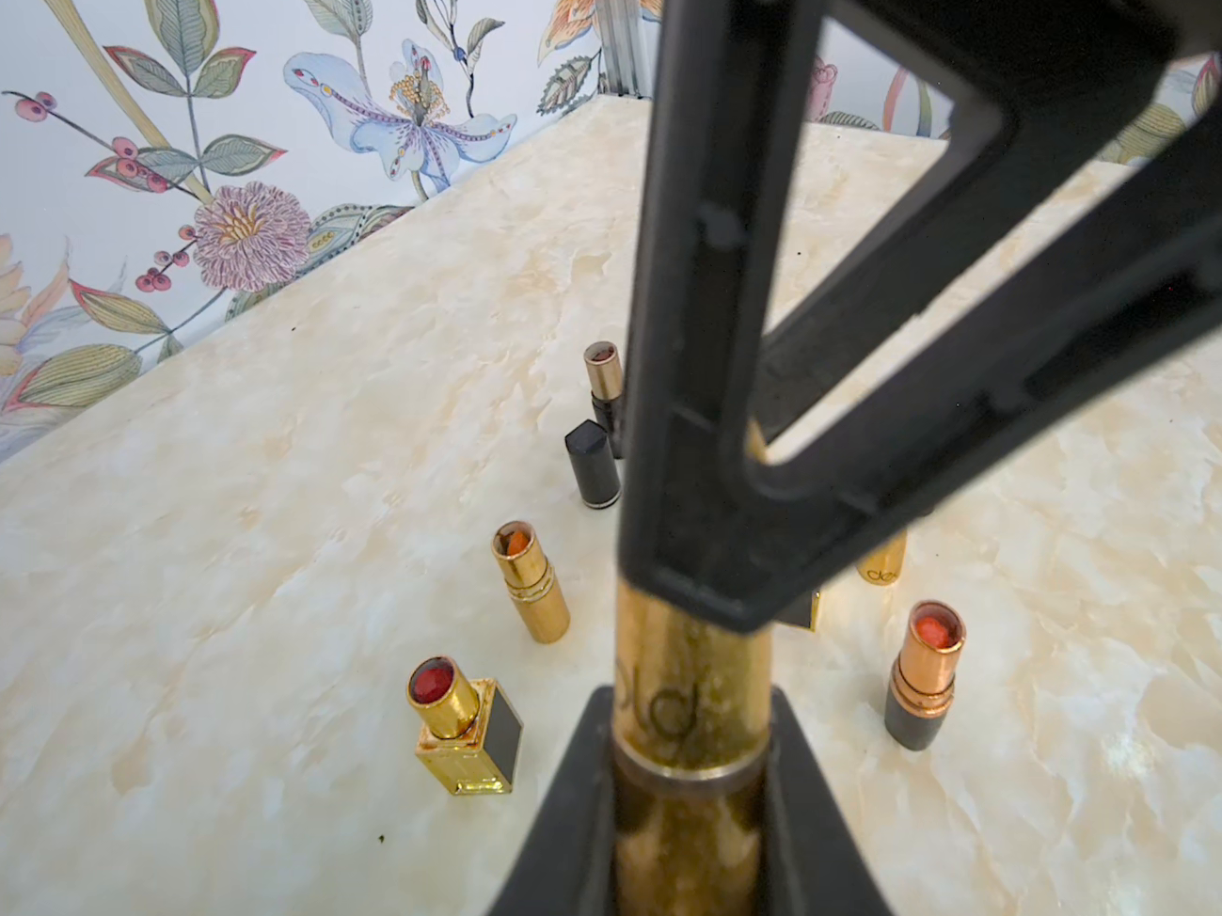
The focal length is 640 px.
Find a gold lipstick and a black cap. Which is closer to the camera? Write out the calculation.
Gold lipstick: at (520, 555), depth: about 24.1 cm
Black cap: at (595, 481), depth: about 31.4 cm
Depths: 24.1 < 31.4
Answer: gold lipstick
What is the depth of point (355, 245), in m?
0.549
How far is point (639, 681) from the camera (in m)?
0.065
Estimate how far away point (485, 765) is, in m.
0.219
